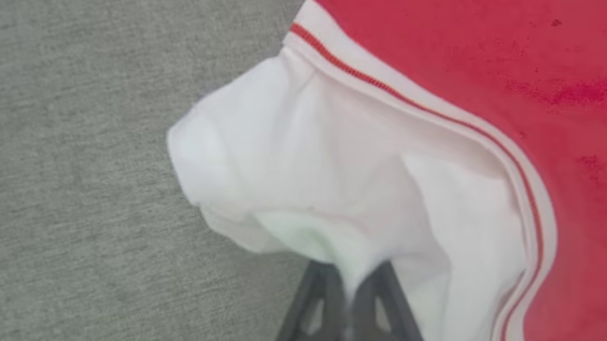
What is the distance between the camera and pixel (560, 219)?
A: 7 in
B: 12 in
A
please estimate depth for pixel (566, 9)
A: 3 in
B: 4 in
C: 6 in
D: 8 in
D
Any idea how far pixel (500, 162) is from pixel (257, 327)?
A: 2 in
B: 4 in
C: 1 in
B
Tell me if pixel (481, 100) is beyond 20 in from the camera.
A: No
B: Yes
A
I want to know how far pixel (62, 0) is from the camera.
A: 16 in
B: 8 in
B
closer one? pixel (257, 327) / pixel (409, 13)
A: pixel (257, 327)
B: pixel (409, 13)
A
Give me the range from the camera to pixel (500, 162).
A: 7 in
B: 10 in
A
